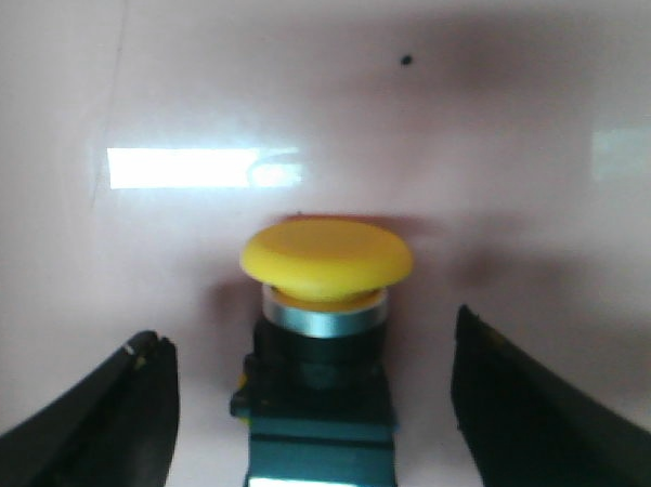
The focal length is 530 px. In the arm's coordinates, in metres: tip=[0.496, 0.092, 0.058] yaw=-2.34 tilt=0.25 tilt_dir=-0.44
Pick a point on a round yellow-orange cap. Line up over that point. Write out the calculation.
Round yellow-orange cap: at (317, 260)
Where the gripper would land: (315, 367)
Offset right in the picture: about 0.000 m
Offset up in the picture: about 0.024 m
Picture right, in the arm's axes = (cos(yaw), sin(yaw)) = (cos(-2.34), sin(-2.34)) = (-0.696, -0.718)
Picture up, in the arm's axes = (-sin(yaw), cos(yaw)) = (0.718, -0.696)
Move = offset right * picture right + offset up * picture up = 0.000 * (-0.696, -0.718) + 0.024 * (0.718, -0.696) = (0.017, -0.017) m
Target = tip + move = (0.496, 0.092) + (0.017, -0.017) = (0.513, 0.075) m
Length of the move = sqrt(0.017^2 + (-0.017)^2) = 0.024 m
Lined up before moving (within 0.02 m)? 0.024 >= 0.02, so no
